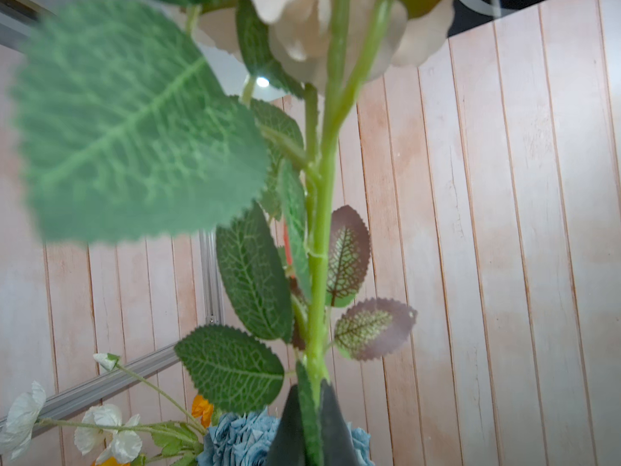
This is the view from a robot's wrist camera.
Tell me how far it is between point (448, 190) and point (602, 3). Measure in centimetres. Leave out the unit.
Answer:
36.0
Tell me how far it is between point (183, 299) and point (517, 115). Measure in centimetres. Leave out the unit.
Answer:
82.3
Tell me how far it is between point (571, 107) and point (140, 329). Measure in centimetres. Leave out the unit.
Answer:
93.0
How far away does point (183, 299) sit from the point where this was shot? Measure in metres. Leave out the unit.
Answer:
0.738
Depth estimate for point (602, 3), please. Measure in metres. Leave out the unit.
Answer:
0.479
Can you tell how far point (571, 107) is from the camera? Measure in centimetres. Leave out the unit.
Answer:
50.0
